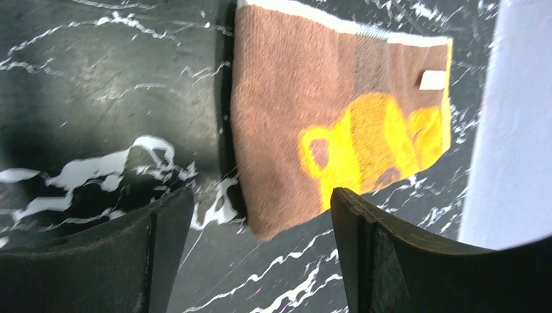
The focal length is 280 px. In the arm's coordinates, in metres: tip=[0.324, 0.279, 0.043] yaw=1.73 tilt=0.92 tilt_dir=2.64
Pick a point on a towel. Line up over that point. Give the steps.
Towel: pixel (340, 107)
Where the gripper would land: (248, 187)
Error right in the picture ≈ 0.073 m
Error up in the picture ≈ 0.043 m
Picture right, in the arm's axes = (cos(yaw), sin(yaw)) = (cos(1.73), sin(1.73)) = (-0.159, 0.987)
Picture up, in the arm's axes = (-sin(yaw), cos(yaw)) = (-0.987, -0.159)
Move = error right × picture right + error up × picture up = 0.073 × (-0.159, 0.987) + 0.043 × (-0.987, -0.159) = (-0.054, 0.065) m
Target = tip + move = (0.324, 0.279) + (-0.054, 0.065) = (0.270, 0.344) m
Length of the move = √((-0.054)² + 0.065²) = 0.085 m
Already lined up (within 0.02 m)? 0.085 ≥ 0.02, so no
